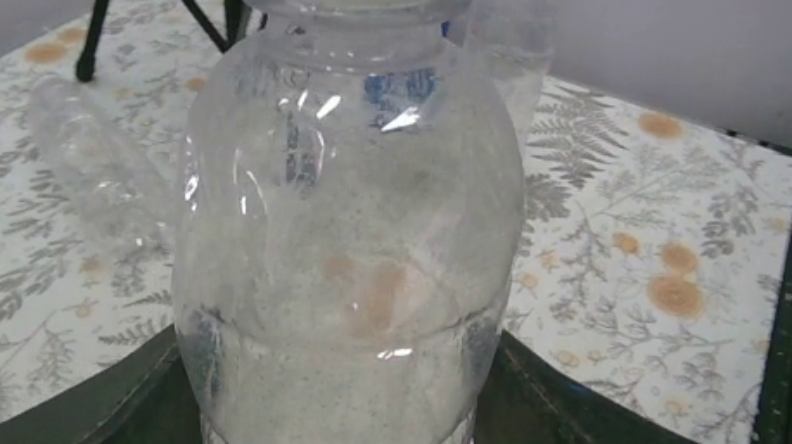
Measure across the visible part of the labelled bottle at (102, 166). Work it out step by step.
Physical span ≈ 7.1 cm
Edges: (63, 189), (139, 145)
Apparent span = √((139 − 63)² + (189 − 145)²) = 88 px
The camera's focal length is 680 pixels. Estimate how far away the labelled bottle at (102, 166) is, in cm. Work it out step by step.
Depth = focal length × physical span / apparent span = 680 × 7.1 / 88 = 54.9 cm
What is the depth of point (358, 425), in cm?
10.1
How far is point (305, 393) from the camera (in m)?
0.098
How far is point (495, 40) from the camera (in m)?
0.474
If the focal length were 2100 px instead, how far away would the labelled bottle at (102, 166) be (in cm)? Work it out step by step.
Depth = focal length × physical span / apparent span = 2100 × 7.1 / 88 = 169.4 cm
